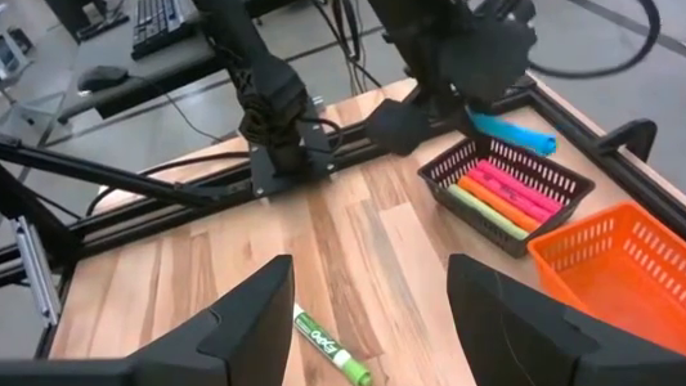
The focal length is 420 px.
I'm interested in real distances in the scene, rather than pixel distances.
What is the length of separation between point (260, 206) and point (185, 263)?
0.129 m

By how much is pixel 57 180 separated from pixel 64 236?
7.192ft

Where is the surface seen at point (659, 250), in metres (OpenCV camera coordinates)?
(0.287, 0.052, 0.384)

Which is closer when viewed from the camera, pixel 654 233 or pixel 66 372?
pixel 66 372

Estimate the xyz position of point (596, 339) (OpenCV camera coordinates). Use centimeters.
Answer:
(3.8, 2.2, 6.4)

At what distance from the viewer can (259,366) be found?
0.074 m

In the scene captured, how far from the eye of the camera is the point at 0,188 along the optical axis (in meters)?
0.510

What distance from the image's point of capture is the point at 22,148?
492 mm

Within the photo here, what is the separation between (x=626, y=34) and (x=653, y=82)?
1.507 ft

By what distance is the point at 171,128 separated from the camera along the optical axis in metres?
2.447

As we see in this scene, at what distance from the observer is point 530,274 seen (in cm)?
43.6

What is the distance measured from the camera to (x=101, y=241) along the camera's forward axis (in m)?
0.613

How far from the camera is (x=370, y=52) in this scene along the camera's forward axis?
2578 millimetres

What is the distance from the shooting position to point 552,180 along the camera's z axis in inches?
18.50

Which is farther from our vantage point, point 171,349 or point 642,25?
point 642,25

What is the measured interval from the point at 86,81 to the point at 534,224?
913 mm

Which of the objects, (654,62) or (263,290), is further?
(654,62)
